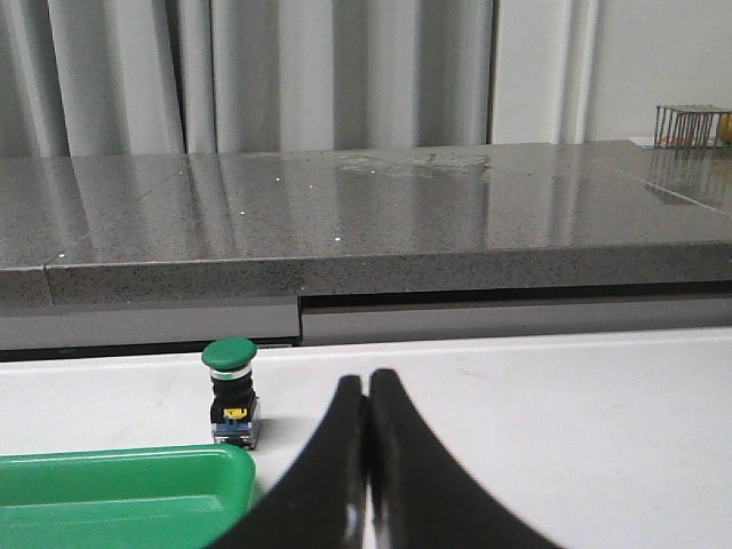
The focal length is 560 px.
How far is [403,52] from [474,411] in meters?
0.786

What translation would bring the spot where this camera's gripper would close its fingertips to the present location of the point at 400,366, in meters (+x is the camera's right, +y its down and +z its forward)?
(0.033, 0.066, 0.406)

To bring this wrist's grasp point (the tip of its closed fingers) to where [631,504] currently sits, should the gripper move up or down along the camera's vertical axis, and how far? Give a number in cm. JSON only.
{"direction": "down", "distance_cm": 12.3}

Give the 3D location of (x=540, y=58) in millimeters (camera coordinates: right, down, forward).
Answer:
(325, -369, 1034)

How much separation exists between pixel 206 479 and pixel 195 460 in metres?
0.015

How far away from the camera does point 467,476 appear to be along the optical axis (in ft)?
0.251

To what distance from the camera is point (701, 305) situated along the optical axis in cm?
57.3

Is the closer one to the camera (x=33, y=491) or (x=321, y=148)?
(x=33, y=491)

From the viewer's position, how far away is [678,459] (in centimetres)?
40.0

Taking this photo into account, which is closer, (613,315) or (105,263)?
(105,263)

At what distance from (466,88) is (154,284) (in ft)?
2.494

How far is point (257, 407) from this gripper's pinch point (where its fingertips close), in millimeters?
333

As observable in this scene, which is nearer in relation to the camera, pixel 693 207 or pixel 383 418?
pixel 383 418

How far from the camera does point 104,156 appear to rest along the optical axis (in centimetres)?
107.5

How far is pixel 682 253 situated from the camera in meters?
0.535

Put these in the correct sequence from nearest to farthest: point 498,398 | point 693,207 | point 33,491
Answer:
point 33,491, point 498,398, point 693,207

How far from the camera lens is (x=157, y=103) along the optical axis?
105.4 centimetres

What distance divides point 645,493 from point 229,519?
26.5cm

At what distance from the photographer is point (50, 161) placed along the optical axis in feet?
3.379

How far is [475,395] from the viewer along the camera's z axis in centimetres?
47.7

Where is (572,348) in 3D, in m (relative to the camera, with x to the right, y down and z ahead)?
(0.203, 0.084, 0.547)

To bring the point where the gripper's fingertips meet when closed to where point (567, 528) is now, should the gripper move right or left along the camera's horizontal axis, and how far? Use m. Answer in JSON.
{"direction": "right", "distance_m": 0.122}

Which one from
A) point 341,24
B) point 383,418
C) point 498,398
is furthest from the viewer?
point 341,24

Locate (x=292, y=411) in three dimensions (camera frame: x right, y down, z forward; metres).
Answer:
(-0.058, 0.123, 0.463)

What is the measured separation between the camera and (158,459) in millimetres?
374

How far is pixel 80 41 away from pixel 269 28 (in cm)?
34.0

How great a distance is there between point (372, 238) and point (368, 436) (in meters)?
0.488
